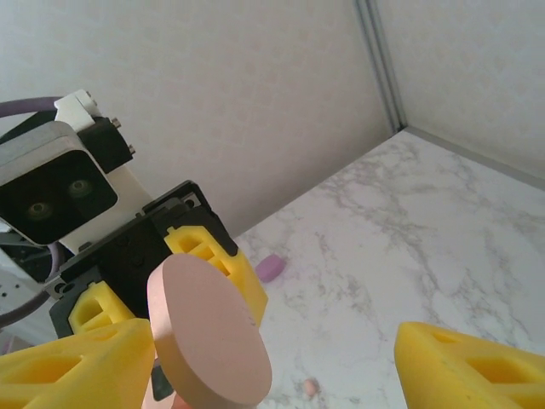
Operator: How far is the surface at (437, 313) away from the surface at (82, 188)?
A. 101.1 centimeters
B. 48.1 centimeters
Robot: B
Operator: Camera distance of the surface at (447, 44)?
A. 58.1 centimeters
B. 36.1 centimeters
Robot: A
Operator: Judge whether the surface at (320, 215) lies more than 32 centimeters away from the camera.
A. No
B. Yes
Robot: B
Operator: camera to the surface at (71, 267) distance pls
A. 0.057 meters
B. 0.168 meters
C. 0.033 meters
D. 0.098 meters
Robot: B
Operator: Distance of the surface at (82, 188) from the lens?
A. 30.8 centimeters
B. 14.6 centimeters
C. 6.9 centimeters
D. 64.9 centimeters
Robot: B
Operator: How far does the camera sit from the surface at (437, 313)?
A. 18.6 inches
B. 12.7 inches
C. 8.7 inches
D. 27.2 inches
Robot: A
